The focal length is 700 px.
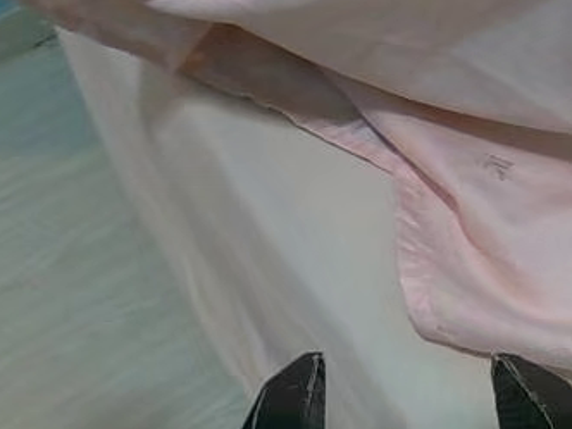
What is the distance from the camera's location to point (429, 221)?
0.782ft

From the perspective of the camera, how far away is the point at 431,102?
0.795ft

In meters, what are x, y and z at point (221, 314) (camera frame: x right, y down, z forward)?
(-0.042, 0.066, 0.458)

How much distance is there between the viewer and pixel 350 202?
26.1cm

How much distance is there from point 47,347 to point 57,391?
0.210ft

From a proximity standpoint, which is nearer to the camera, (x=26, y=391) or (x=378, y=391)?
(x=378, y=391)

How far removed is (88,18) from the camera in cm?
27.6

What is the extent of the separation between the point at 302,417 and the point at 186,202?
278 millimetres

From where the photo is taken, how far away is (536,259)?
21.4 cm

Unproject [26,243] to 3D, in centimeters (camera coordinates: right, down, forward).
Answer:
(-33.1, 4.1, 93.6)

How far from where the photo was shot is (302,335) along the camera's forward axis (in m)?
0.259

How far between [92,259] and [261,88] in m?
0.649

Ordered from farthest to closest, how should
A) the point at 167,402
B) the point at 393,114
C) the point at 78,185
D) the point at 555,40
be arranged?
1. the point at 78,185
2. the point at 167,402
3. the point at 393,114
4. the point at 555,40

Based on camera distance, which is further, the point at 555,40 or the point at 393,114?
the point at 393,114

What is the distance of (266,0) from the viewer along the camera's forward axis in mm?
227

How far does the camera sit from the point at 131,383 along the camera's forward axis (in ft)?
2.559

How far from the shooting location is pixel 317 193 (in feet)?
0.879

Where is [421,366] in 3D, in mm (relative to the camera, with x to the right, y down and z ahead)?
(43, 48, 216)

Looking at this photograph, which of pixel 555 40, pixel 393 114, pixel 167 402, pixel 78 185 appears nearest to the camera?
pixel 555 40

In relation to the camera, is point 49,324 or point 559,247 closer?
point 559,247

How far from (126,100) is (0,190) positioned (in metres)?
0.675

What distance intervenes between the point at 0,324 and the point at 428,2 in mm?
794

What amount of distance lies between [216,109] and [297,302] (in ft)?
0.322
